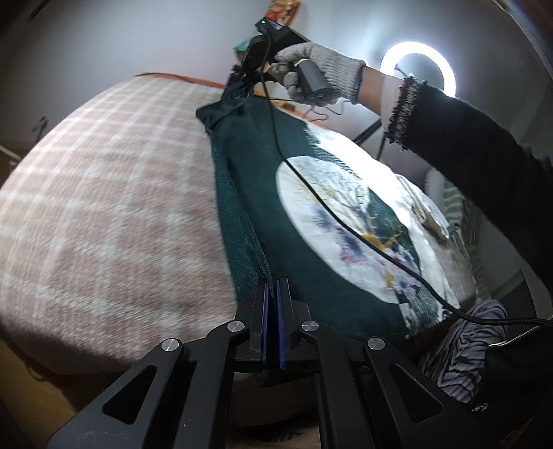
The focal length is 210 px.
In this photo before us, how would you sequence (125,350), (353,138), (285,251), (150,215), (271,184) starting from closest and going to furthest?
1. (125,350)
2. (150,215)
3. (285,251)
4. (271,184)
5. (353,138)

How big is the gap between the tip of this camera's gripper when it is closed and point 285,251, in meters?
0.05

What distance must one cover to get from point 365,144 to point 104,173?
2.438ft

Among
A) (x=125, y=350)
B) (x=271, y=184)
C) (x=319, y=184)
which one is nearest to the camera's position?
(x=125, y=350)

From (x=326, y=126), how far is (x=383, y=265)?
1.762 feet

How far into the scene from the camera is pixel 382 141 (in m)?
0.59

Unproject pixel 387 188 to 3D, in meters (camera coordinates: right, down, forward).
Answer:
(0.275, -0.100, 0.452)

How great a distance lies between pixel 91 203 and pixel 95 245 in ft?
0.14

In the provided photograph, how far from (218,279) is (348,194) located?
0.25 meters

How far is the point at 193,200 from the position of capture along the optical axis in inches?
6.72

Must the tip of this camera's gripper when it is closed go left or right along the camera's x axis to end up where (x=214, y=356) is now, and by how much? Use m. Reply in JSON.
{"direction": "left", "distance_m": 0.019}

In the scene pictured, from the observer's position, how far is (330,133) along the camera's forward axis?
536mm

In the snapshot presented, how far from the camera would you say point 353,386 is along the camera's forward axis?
44 millimetres

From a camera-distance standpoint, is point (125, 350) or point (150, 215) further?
point (150, 215)

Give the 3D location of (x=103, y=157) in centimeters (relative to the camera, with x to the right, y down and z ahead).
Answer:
(-17.0, -7.2, 15.3)

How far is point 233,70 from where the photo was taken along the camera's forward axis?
400mm

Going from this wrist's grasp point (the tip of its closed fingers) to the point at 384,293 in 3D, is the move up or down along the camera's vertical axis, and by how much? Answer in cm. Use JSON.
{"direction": "down", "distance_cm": 3.3}

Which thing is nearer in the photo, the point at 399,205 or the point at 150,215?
the point at 150,215

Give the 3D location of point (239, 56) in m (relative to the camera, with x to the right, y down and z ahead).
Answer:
(-0.078, -0.406, 0.371)

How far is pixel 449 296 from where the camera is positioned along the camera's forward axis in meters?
0.28

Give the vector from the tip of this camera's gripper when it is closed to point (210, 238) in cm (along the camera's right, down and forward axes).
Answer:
(-4.7, -2.8, 2.5)

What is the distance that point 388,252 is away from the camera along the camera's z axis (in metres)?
0.26

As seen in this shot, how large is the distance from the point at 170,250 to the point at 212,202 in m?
0.06

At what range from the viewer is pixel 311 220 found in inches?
8.68

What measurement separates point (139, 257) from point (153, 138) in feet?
0.51

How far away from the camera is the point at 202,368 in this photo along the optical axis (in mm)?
52

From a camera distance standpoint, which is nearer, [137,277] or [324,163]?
[137,277]
